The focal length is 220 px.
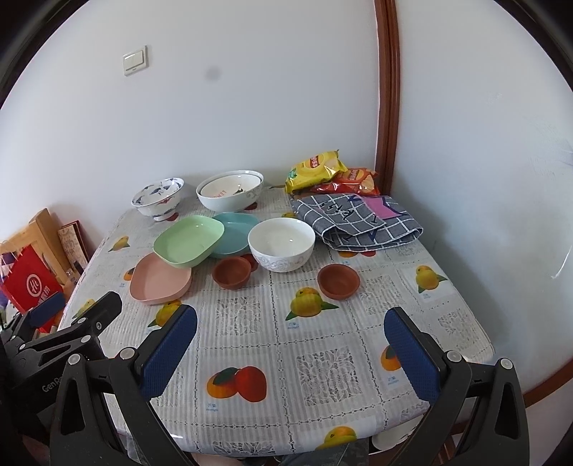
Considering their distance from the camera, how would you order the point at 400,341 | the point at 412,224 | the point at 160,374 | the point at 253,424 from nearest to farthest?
the point at 160,374 → the point at 400,341 → the point at 253,424 → the point at 412,224

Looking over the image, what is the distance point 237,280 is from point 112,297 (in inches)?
10.56

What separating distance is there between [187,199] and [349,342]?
2.155ft

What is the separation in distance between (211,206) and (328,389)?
1.616ft

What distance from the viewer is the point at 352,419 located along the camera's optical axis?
207 millimetres

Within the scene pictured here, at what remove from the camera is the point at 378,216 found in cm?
49.0

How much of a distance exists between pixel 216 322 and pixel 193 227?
235mm

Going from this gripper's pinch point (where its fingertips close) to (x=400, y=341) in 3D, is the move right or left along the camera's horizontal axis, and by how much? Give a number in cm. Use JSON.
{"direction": "right", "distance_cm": 5.2}

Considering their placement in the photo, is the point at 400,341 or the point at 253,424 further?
the point at 253,424

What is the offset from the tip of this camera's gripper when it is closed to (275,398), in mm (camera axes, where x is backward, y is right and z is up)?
(-108, -22, -164)

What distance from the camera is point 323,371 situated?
0.27 m

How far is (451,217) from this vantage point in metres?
0.48

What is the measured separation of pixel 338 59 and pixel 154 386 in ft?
2.68

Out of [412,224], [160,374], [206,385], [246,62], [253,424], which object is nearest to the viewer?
[160,374]

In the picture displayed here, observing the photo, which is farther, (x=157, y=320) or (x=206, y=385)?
(x=157, y=320)

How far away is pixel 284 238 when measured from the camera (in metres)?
0.45

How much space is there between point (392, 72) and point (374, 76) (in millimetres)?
68

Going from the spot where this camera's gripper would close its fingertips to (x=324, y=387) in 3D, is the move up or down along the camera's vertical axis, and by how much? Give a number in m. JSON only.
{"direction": "down", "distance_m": 0.154}

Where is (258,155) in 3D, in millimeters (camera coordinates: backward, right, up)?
(-678, -106, 290)

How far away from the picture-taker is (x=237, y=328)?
1.052ft

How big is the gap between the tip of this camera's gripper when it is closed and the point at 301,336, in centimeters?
20.6

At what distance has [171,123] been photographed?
0.55 metres

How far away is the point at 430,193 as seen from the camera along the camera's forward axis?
1.805 ft

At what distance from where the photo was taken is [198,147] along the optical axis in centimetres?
62.1

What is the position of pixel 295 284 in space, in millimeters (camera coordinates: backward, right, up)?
(-394, 9, -72)

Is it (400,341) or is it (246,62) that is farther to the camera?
(246,62)

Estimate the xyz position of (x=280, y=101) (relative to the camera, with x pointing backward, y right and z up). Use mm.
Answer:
(-584, -33, 444)
